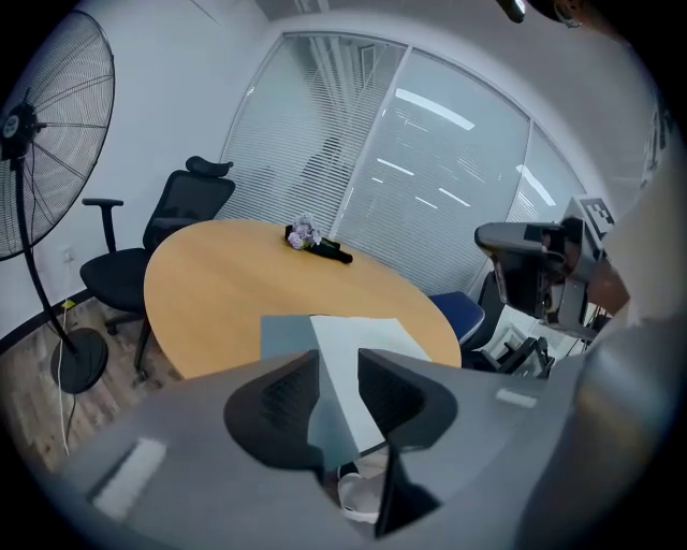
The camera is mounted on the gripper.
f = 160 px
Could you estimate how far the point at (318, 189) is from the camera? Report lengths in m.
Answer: 0.989
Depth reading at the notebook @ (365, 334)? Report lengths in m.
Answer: 0.285
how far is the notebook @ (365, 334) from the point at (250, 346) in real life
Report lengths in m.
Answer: 0.194
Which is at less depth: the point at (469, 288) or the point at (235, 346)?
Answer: point at (235, 346)
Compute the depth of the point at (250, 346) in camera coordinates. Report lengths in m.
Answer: 0.183
